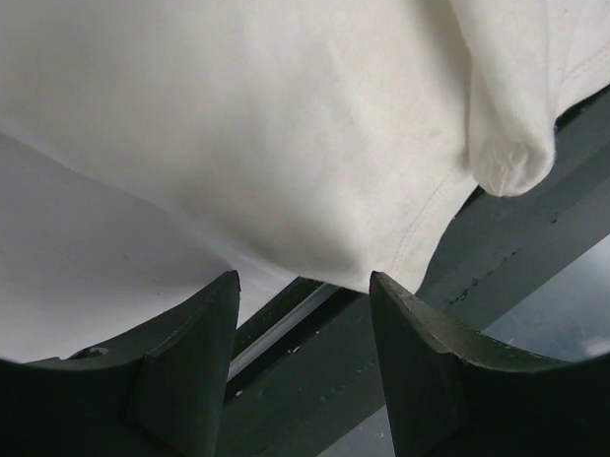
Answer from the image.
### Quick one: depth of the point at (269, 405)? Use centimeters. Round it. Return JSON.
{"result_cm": 22}

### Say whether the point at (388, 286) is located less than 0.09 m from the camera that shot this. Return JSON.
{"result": false}

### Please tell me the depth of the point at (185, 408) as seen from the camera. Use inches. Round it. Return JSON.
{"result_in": 3}

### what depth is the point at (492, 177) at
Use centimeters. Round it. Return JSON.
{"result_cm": 14}

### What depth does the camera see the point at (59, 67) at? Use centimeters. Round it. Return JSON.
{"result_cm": 8}

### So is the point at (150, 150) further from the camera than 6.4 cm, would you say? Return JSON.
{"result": true}

